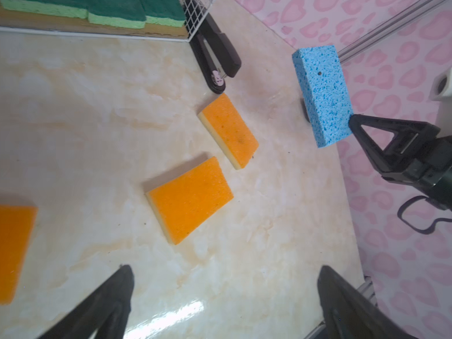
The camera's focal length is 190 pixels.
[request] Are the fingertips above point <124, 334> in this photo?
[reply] Yes.
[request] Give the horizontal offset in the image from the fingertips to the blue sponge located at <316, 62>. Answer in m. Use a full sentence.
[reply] Measured left/right from the fingertips, the blue sponge located at <316, 62> sits 0.124 meters right.
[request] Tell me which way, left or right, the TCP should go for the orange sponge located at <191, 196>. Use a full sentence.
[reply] To bring the tool in line with the orange sponge located at <191, 196>, nudge it left.
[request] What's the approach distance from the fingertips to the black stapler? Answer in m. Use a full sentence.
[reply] To be level with the black stapler, the gripper must still advance 0.319 meters.
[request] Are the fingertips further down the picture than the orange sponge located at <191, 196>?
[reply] Yes.
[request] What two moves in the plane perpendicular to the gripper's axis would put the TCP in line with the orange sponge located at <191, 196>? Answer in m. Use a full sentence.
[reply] The sideways and vertical offset from the gripper's axis to the orange sponge located at <191, 196> is 0.041 meters left and 0.066 meters down.
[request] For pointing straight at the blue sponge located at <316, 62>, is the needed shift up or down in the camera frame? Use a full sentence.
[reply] In the wrist camera image, pointing straight at the blue sponge located at <316, 62> requires the gripper to move up.
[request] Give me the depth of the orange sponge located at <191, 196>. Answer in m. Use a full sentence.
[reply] From the viewpoint of this photo, the orange sponge located at <191, 196> is 0.265 meters away.
